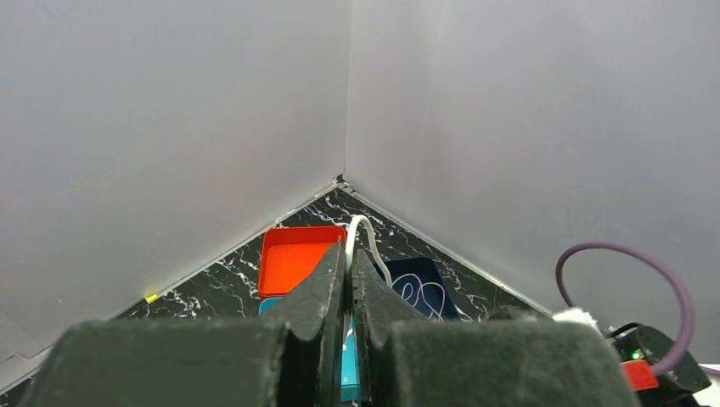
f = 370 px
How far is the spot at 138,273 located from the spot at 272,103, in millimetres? About 445 millimetres
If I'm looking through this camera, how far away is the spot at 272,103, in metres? About 0.788 metres
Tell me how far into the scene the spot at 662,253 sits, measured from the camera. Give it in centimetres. About 59.7 centimetres
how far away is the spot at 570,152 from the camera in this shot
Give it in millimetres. About 619 millimetres
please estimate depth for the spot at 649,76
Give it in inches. About 19.7 inches
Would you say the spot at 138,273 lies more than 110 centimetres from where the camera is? No
